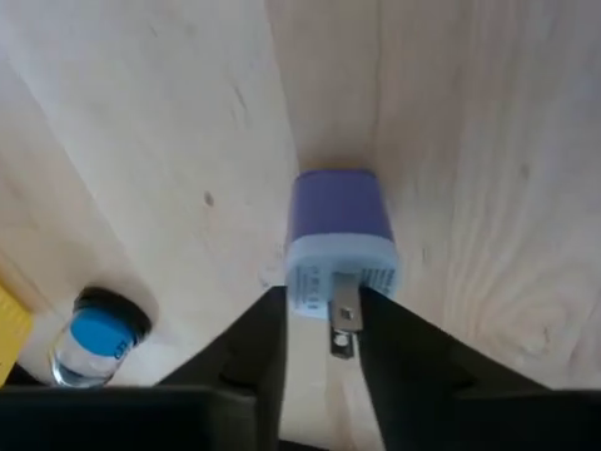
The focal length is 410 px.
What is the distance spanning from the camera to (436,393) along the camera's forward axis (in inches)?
2.46

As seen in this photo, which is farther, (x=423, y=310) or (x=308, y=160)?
(x=423, y=310)

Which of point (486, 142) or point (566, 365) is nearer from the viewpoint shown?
point (486, 142)

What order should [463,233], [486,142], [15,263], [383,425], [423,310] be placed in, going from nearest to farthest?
[383,425]
[486,142]
[463,233]
[423,310]
[15,263]

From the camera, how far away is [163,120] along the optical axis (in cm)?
13.0

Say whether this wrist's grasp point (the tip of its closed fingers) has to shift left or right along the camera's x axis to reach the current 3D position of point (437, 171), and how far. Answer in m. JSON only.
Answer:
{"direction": "right", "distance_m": 0.034}

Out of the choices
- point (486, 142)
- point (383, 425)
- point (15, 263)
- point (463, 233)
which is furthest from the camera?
point (15, 263)

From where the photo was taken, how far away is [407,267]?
5.76 inches

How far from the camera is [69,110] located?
0.448 feet

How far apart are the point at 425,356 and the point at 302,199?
2.36 inches

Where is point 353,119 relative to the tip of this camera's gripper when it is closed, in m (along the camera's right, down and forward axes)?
(0.009, -0.050, 0.004)

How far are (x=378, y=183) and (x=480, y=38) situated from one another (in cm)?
4.6

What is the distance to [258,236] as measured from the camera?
15.5 cm

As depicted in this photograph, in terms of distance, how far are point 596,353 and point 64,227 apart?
0.742 feet

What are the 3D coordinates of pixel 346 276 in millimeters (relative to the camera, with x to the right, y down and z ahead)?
(11, 13, 101)

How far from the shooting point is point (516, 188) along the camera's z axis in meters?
0.115

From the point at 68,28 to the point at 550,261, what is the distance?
16.2 cm

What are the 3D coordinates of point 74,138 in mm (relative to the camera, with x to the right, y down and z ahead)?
(-83, -32, 145)

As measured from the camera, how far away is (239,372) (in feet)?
0.204

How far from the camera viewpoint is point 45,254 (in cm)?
20.6

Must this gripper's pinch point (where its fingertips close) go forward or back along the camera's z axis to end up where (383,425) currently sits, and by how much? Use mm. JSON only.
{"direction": "back", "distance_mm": 23}

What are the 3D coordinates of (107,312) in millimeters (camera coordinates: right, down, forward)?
(-104, 47, 211)

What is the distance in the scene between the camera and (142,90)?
12.4cm

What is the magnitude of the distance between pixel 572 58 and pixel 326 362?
6.40 inches

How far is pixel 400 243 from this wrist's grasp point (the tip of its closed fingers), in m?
0.044

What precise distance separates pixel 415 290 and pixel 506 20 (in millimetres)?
93

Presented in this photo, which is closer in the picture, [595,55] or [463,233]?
[595,55]
